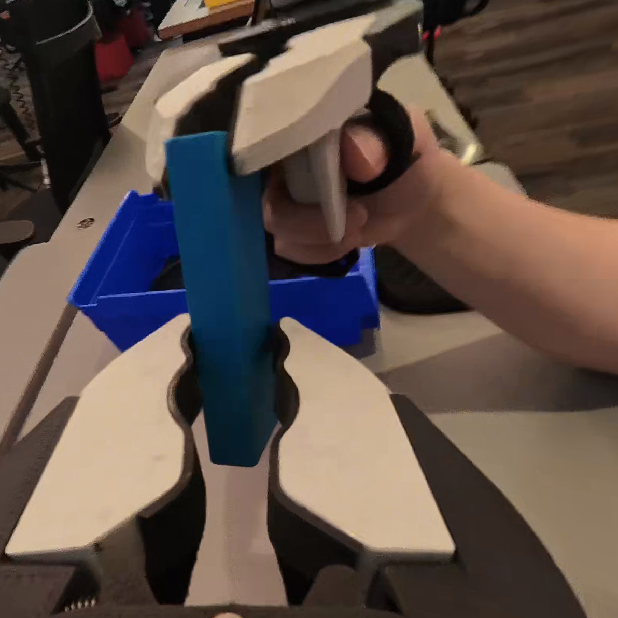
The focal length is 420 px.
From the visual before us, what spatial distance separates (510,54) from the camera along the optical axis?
8.917 ft

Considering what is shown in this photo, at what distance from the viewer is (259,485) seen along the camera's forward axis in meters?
0.333

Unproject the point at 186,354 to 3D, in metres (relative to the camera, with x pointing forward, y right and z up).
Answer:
(0.102, -0.033, -0.012)

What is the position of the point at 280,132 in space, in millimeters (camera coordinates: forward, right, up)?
(105, -9, 42)

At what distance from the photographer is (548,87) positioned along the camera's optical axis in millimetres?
2373

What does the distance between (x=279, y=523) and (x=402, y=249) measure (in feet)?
0.793

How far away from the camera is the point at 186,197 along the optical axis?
0.331ft

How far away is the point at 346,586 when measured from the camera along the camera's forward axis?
5.6 cm

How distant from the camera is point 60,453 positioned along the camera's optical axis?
6.9cm

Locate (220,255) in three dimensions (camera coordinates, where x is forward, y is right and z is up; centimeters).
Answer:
(10.3, -2.4, 1.3)

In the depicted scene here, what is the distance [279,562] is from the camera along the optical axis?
286 millimetres

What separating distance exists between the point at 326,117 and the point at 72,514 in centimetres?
10.8

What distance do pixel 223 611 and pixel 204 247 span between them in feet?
0.258

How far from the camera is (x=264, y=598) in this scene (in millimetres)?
273

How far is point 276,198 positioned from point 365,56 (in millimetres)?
81

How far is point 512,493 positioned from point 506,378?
10.4cm

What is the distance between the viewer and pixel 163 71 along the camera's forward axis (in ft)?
4.511
